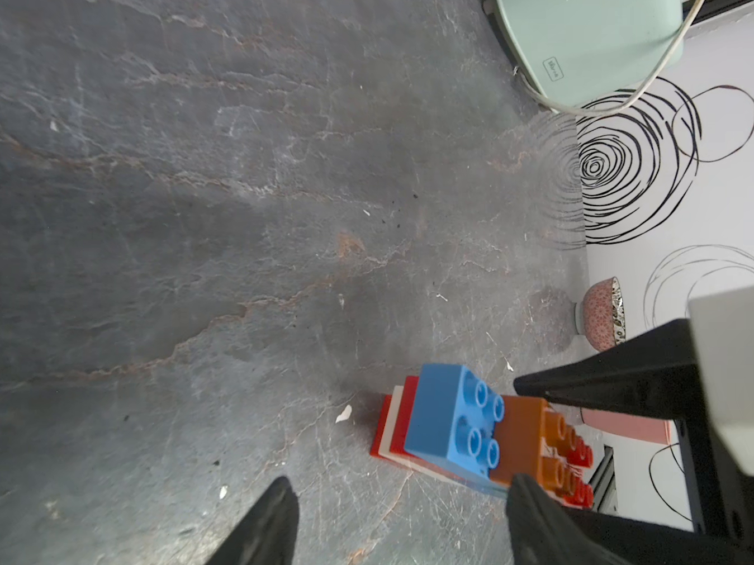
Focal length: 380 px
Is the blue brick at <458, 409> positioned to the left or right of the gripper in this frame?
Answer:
right
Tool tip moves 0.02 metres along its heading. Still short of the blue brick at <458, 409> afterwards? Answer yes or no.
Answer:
yes
